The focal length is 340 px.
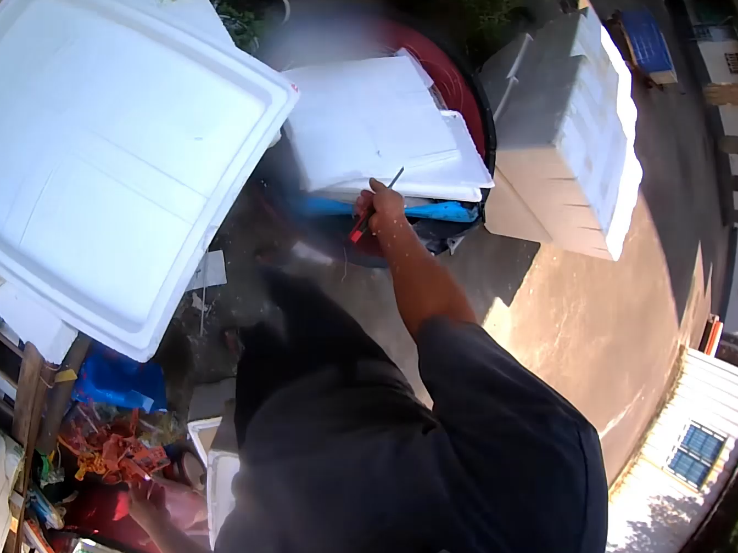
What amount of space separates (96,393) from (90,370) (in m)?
0.054

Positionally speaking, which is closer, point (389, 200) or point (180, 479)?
point (389, 200)

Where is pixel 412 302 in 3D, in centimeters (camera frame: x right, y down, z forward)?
(6.3, 3.8, 48.8)

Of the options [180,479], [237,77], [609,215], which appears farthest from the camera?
[180,479]

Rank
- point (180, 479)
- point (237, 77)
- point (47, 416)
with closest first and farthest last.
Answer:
1. point (237, 77)
2. point (47, 416)
3. point (180, 479)

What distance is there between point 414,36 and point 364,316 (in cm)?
103.3

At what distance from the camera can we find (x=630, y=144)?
0.931 m

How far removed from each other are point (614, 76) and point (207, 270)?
1914mm

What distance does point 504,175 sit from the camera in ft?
3.252

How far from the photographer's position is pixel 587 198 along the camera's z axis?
0.843 meters

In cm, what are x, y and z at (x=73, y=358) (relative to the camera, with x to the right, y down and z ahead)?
(-56.2, 16.9, 45.0)

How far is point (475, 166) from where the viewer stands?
0.810m

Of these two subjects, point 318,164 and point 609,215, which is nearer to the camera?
point 318,164

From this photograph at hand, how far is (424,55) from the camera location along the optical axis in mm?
876

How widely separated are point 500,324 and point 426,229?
119.1 centimetres

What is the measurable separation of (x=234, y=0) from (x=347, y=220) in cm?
88.4

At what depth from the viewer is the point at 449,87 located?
90.1 cm

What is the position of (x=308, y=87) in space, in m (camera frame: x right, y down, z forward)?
(-0.131, -0.451, 0.705)

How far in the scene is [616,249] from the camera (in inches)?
38.41

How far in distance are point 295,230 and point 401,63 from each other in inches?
21.87

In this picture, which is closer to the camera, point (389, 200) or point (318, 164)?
point (389, 200)

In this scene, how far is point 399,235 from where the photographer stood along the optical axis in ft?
1.847

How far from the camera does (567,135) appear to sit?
0.752 metres
